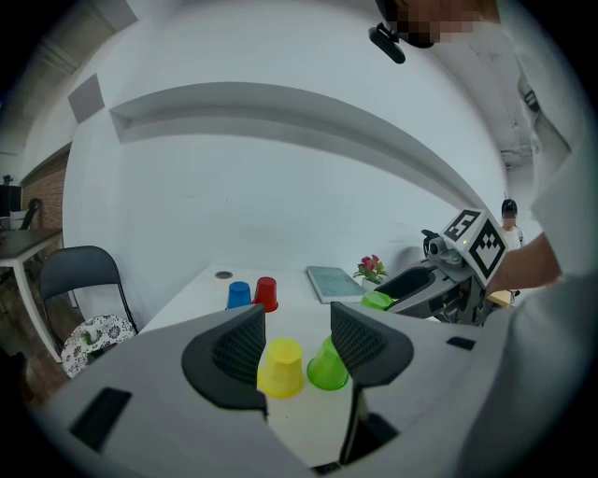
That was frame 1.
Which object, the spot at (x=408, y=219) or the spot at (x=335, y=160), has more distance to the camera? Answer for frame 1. The spot at (x=408, y=219).
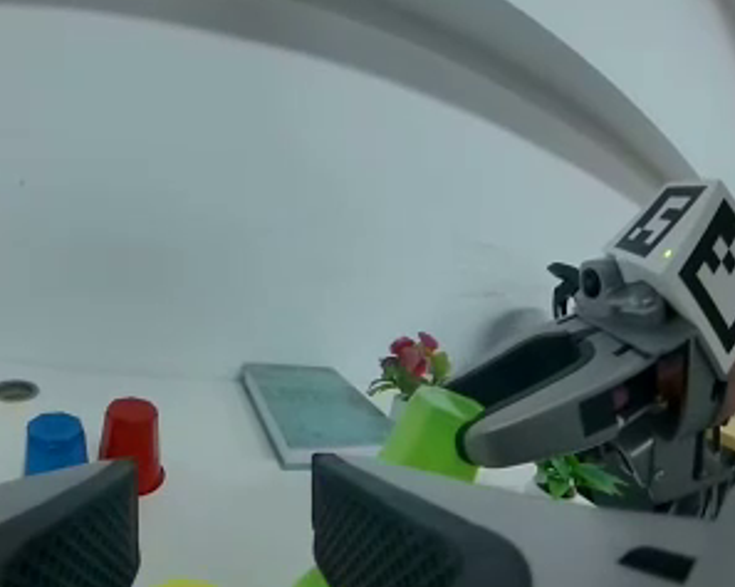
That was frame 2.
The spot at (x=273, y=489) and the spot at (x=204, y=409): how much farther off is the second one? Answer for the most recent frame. 11.4 centimeters.
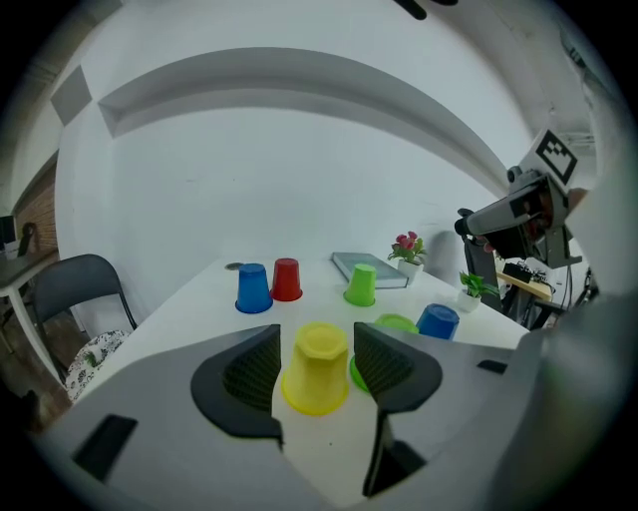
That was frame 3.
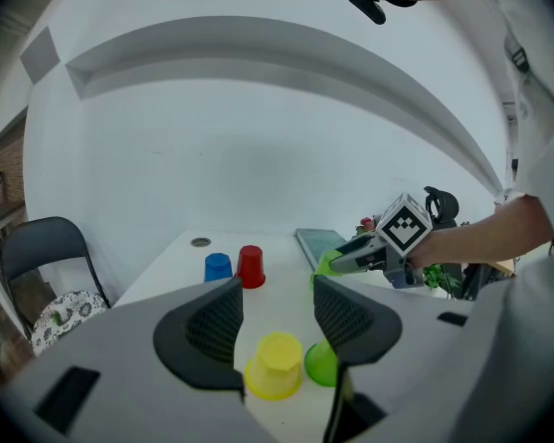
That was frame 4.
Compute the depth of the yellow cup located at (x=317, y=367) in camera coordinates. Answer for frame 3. 9.9 centimeters.
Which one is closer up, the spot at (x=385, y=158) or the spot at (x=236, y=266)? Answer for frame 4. The spot at (x=236, y=266).
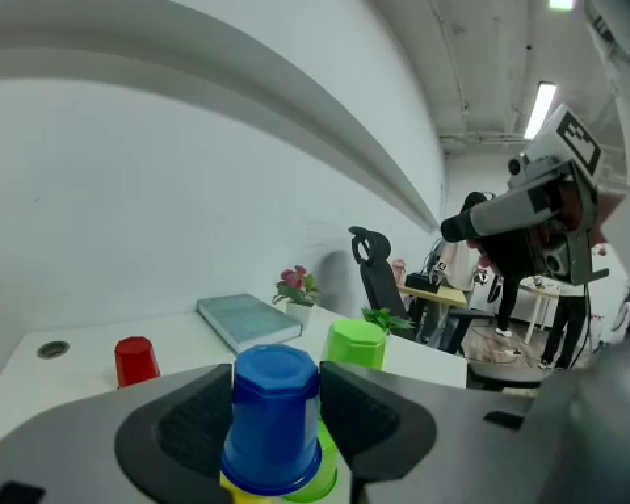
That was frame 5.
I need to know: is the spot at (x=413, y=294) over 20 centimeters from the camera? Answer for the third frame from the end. Yes.
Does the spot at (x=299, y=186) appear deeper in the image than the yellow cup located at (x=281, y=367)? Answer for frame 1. Yes.
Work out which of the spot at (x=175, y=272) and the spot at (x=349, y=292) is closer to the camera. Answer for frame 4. The spot at (x=349, y=292).
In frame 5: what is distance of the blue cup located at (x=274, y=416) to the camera 7.0 centimeters.
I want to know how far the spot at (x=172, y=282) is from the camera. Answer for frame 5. 41.3 centimeters.
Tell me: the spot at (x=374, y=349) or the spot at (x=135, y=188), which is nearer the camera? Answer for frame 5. The spot at (x=374, y=349).
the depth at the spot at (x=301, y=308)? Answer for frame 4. 28.2 centimeters.
